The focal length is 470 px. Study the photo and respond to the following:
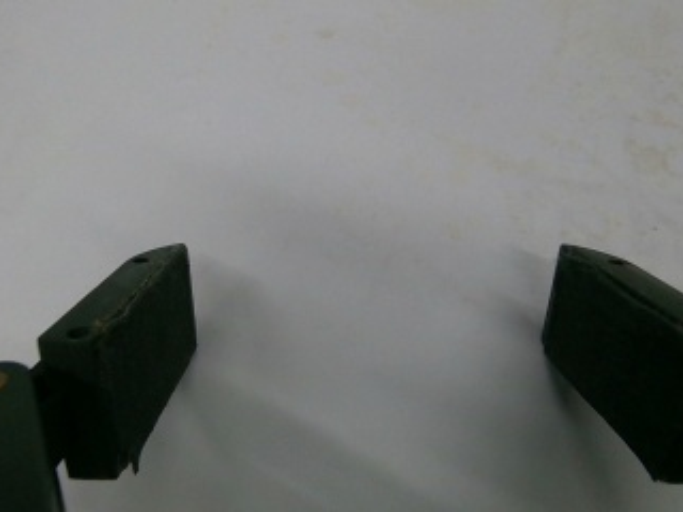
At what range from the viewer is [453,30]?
0.20 m

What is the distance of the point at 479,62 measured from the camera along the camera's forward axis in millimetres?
192

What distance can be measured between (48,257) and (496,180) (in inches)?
6.20

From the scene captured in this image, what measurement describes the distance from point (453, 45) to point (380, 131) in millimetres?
56

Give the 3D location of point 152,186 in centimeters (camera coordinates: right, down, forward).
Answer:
(-6.9, -2.5, 16.7)

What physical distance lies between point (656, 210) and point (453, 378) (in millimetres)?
95

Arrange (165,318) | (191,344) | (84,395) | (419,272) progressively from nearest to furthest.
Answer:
(84,395) < (165,318) < (191,344) < (419,272)

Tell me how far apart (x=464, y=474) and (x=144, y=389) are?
8.8 centimetres

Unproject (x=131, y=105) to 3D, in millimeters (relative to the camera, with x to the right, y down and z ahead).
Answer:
(-85, -61, 184)

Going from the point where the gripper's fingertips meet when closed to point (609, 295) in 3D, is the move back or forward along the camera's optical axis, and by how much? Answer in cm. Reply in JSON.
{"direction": "back", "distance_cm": 2.7}

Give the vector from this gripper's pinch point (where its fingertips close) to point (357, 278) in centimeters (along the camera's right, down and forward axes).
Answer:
(-0.1, 0.1, 3.8)

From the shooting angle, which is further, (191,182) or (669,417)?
(191,182)

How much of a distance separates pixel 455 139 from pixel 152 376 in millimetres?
136

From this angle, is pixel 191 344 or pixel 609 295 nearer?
pixel 609 295

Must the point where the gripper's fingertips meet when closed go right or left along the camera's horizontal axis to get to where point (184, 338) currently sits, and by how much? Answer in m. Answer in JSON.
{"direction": "left", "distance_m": 0.042}

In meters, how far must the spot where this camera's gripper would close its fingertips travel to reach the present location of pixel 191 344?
0.05

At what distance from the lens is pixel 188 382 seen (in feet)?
0.44

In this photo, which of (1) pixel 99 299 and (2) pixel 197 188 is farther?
(2) pixel 197 188

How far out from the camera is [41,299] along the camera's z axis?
0.15 meters

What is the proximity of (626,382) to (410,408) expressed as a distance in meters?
0.06

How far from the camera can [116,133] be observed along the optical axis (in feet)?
0.58

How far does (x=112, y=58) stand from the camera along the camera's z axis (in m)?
0.20

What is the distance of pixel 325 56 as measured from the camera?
19.5cm

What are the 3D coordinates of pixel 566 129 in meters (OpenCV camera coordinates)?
(0.085, -0.048, 0.176)

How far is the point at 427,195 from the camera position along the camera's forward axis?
164 mm

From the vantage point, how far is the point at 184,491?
12.2 centimetres

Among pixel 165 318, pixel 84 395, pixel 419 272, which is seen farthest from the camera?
pixel 419 272
